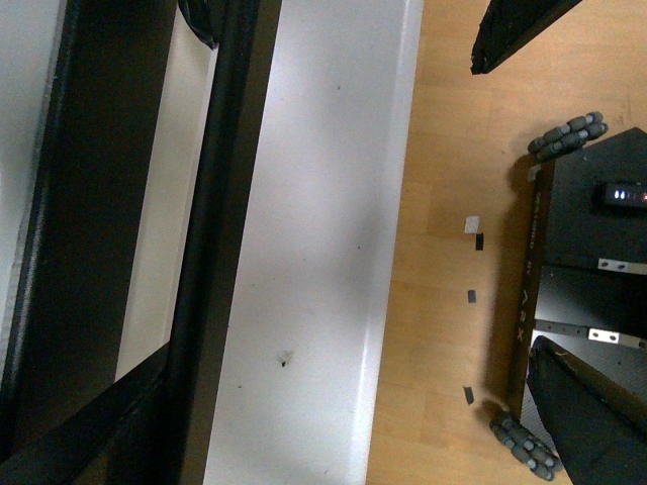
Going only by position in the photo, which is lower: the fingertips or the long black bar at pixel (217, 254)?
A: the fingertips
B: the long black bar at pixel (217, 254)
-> A
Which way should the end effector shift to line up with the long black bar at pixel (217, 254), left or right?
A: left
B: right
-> A
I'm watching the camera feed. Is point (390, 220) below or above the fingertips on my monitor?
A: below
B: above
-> B
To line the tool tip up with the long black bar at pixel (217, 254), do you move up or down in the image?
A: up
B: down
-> A
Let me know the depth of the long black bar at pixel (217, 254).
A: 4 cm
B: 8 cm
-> B
